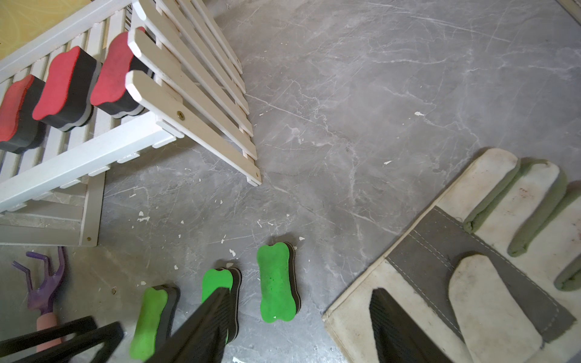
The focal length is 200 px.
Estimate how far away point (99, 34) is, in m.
0.24
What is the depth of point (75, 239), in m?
0.30
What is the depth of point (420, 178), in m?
0.23
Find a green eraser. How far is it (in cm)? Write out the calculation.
Position in the image: (281, 301)
Edge pixels: (260, 283), (295, 281)
Apparent size = √((295 − 260)² + (283 − 281)²) = 35 px
Real size ≈ 3.7 cm
Depth = focal length × real size ÷ apparent size = 200 × 3.7 ÷ 35 = 21.1 cm
